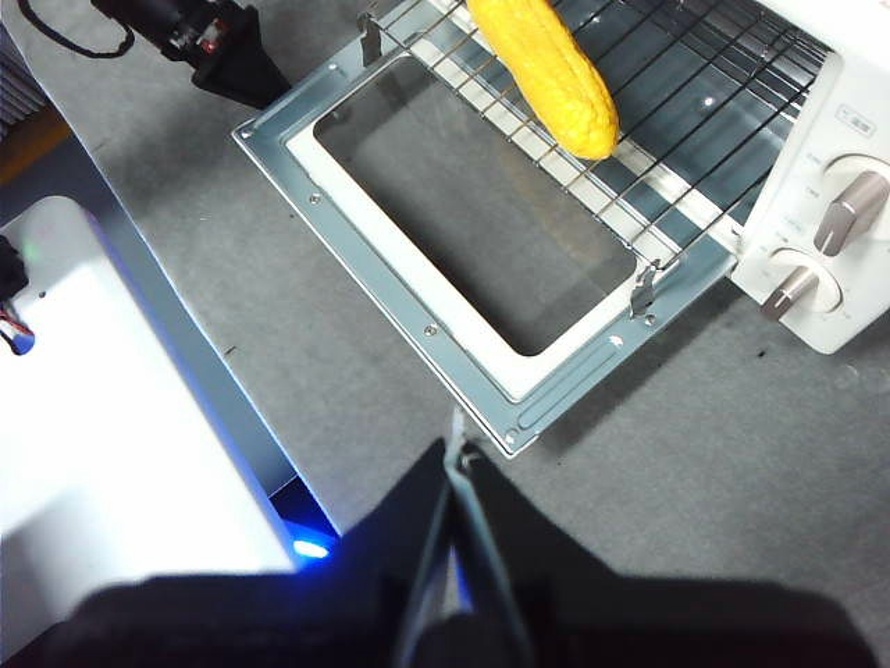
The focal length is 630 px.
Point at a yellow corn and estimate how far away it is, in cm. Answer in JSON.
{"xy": [526, 34], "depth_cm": 32.2}
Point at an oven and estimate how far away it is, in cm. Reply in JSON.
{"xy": [526, 263], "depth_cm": 40.7}
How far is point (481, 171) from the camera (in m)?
0.434
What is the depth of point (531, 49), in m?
0.319
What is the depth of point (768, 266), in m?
0.311
